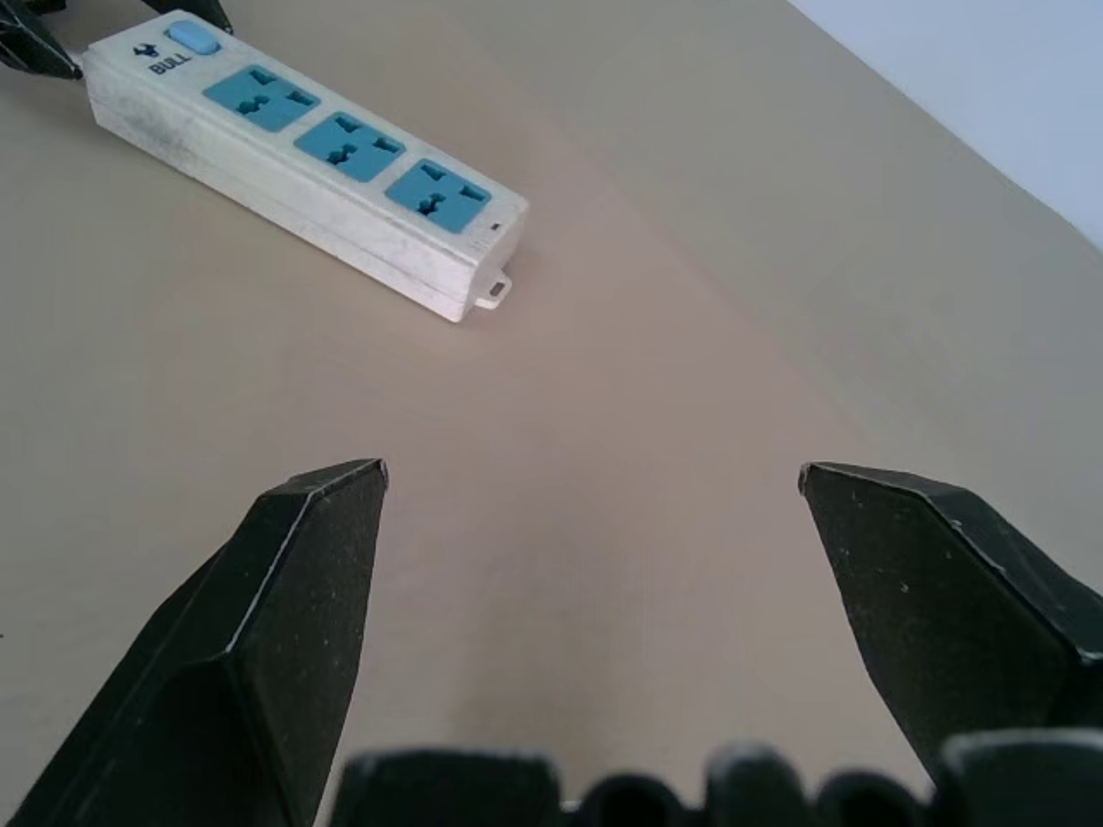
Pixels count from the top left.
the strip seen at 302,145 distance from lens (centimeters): 25.4
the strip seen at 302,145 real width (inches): 2.2
